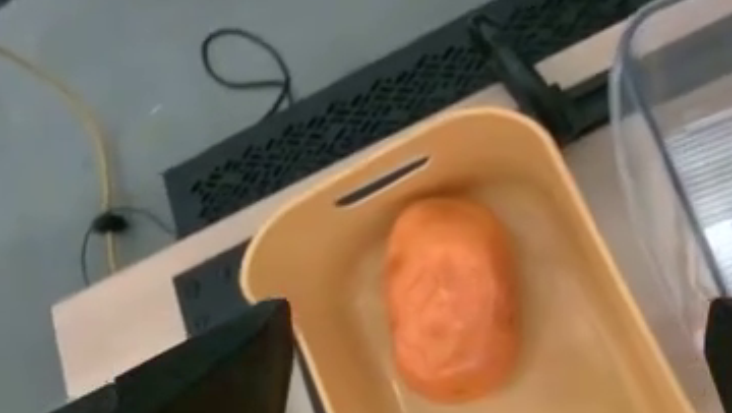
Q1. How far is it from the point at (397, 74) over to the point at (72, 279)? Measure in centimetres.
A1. 117.4 centimetres

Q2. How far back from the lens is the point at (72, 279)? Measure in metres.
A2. 1.572 metres

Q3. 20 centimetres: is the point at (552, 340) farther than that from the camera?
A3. yep

